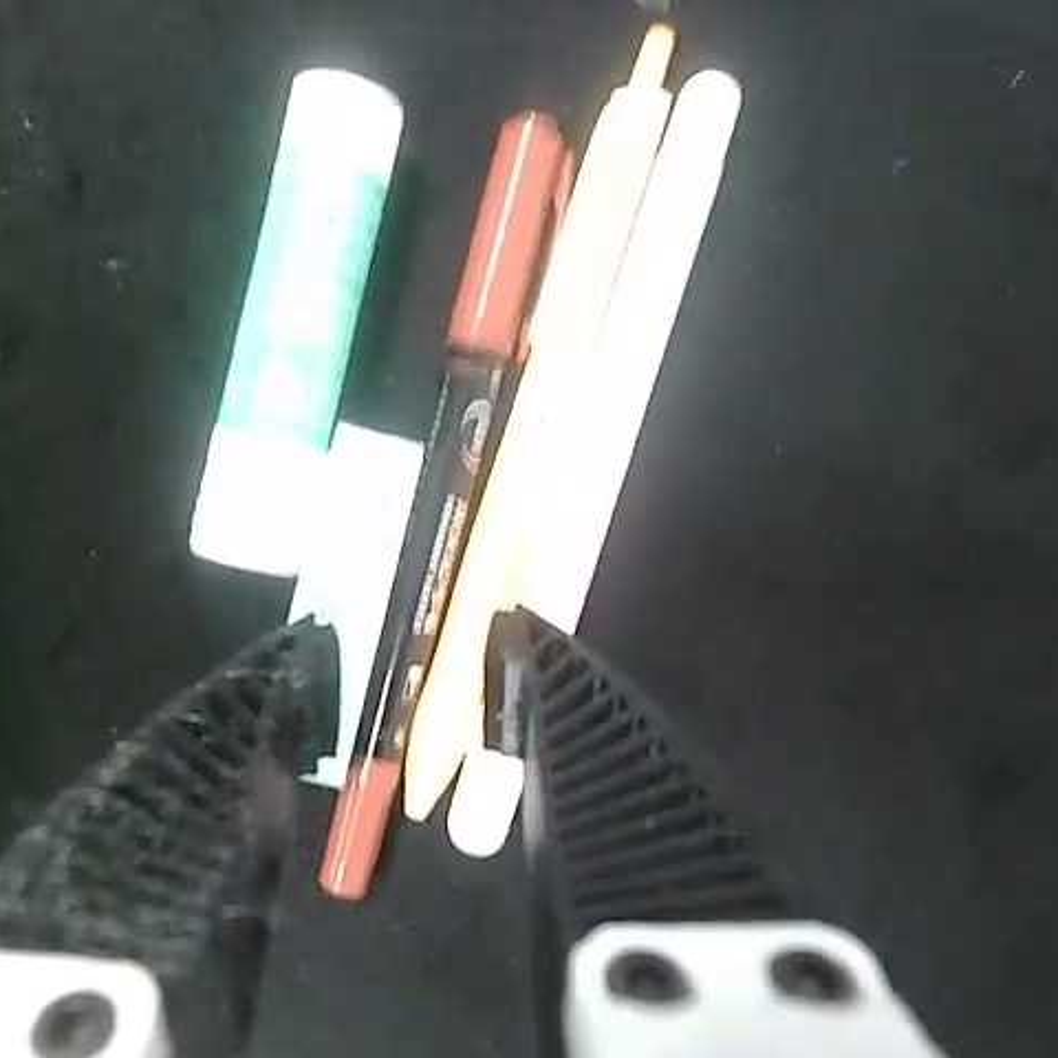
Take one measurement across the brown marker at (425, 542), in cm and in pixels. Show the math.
Real span ≈ 14.2 cm
Edge pixels: (328, 892), (546, 115)
Span in the image = √((546 - 328)² + (892 - 115)²) = 807 px
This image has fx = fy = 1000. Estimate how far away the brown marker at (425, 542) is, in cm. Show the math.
Distance from the camera = focal length × real span / span in the image = 1000 × 14.2 / 807 = 17.6 cm
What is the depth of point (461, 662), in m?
0.18
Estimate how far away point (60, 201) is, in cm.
18.2
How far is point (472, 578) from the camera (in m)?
0.17
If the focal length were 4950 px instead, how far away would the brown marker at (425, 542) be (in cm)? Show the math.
Distance from the camera = focal length × real span / span in the image = 4950 × 14.2 / 807 = 87.1 cm
